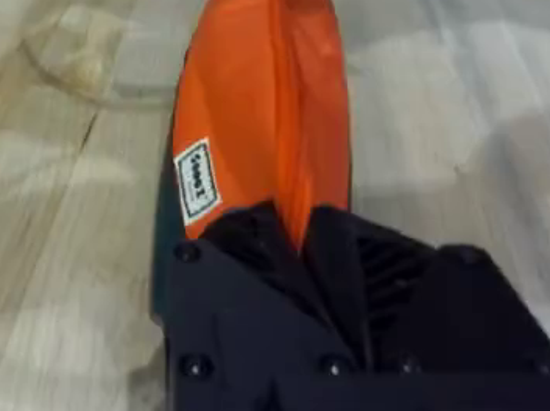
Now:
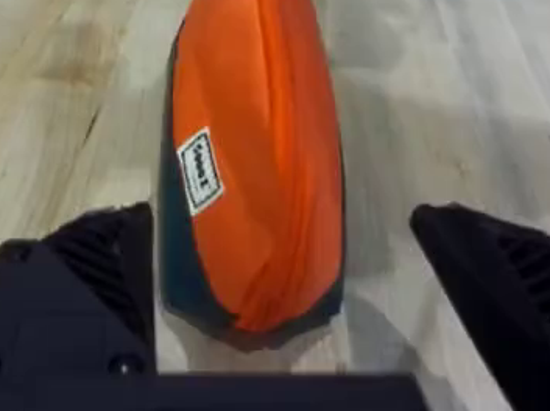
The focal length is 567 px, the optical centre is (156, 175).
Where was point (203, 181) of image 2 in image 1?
[199, 191]
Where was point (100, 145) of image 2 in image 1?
[97, 150]
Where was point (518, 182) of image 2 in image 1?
[515, 185]
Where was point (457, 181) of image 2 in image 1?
[455, 183]
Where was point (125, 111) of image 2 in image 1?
[122, 116]
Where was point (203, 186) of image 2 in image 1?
[199, 196]
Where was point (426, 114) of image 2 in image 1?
[423, 117]
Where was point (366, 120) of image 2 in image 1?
[364, 123]
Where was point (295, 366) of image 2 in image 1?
hidden
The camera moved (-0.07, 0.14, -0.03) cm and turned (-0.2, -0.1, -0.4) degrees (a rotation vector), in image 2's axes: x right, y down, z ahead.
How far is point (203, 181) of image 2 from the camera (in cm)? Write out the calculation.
Same point in image 1: (199, 191)
Lens distortion: small
With the camera's turn undone = (199, 191) rotated by (0.2, 0.1, 0.4) degrees = (200, 189)
Shift in y = 189 - 181 = 8 px, too small to triangulate
Depth by eye ≈ 20.7 cm
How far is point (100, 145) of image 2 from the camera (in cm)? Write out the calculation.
Same point in image 1: (97, 150)
Lens distortion: small
With the camera's turn undone = (97, 150) rotated by (0.2, 0.1, 0.4) degrees = (98, 148)
Shift in y = 148 - 145 = 3 px, too small to triangulate
Depth by eye ≈ 31.1 cm
